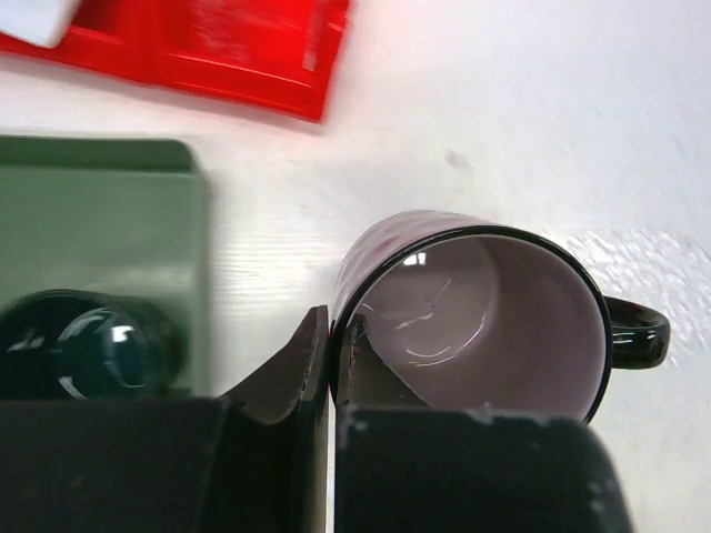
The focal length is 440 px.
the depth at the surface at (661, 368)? around 14.6 inches
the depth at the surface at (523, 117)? around 14.5 inches
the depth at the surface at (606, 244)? around 14.6 inches
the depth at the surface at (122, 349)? around 11.7 inches
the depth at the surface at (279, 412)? around 2.7 inches
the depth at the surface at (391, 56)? around 13.9 inches
